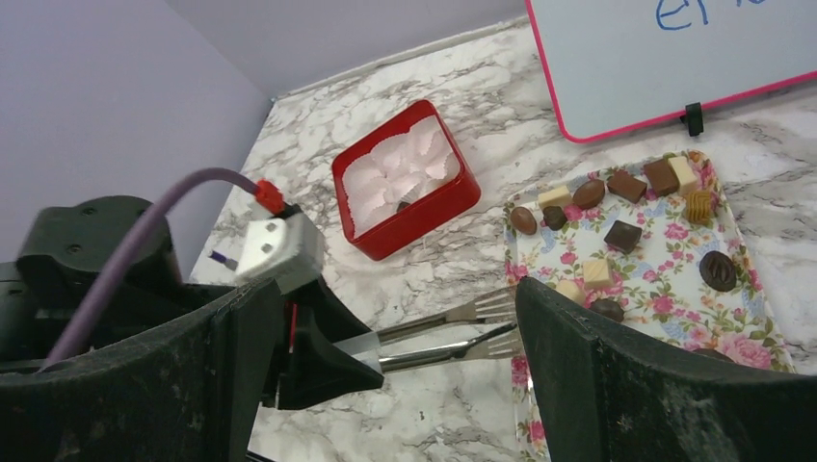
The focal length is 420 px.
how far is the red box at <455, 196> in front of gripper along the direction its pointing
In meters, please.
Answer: 0.294 meters
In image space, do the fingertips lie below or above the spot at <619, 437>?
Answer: above
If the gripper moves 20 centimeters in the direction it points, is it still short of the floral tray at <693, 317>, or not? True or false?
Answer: false
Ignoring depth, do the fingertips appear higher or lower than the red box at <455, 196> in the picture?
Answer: lower
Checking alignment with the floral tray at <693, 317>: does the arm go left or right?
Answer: right
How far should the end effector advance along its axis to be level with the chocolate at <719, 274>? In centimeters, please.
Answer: 12.3 centimeters
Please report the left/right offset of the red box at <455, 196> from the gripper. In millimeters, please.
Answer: 62 millimeters to the right
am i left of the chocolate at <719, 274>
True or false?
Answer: true
